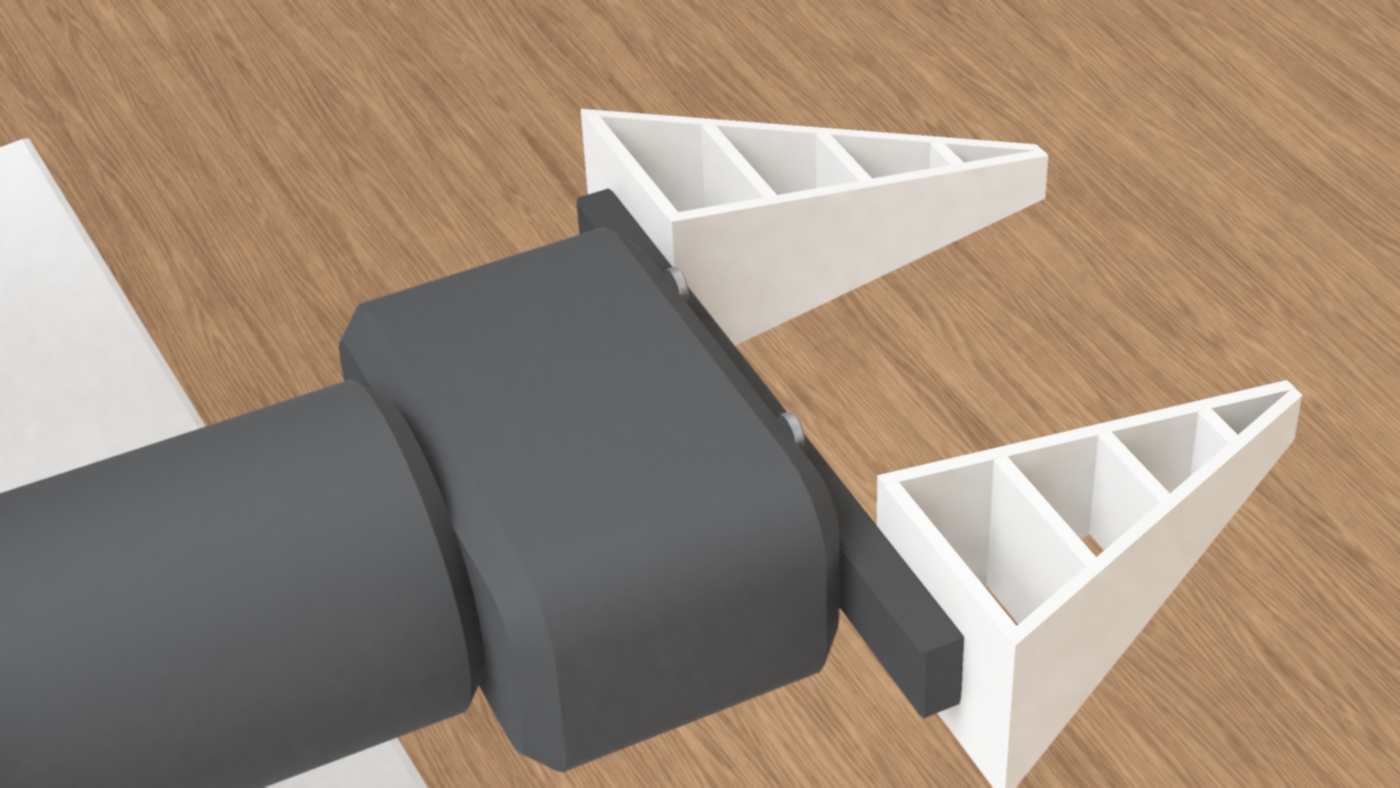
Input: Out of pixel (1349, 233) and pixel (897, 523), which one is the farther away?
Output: pixel (1349, 233)
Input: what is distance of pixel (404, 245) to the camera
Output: 1874 mm
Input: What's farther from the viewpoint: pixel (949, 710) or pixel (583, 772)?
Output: pixel (583, 772)
